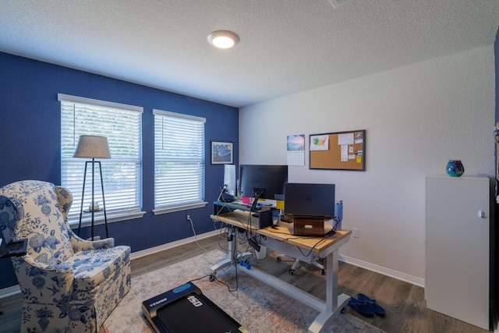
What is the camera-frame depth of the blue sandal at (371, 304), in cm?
202.1
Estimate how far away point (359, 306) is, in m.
1.995
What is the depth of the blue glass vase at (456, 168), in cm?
200.8
